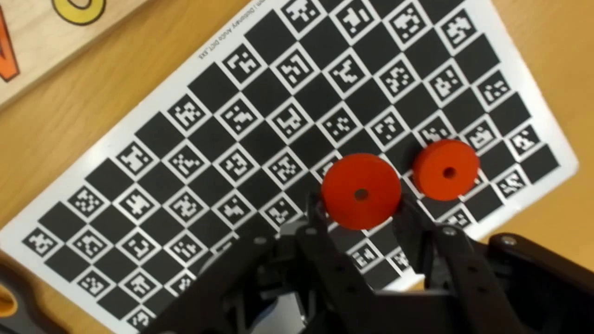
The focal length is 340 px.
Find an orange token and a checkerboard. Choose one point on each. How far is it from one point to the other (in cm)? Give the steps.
Orange token: at (361, 173), depth ≈ 15.7 cm
Checkerboard: at (267, 111), depth ≈ 18.7 cm
Offset across the image ≈ 5.8 cm
Depth offset = 18.7 - 15.7 = 3.0 cm
Straight-line distance = sqrt(offset across the image^2 + depth offset^2) = sqrt(5.8^2 + 3.0^2) = 6.5 cm
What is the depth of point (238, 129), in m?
0.189
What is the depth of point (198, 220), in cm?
20.5
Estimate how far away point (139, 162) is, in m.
0.191
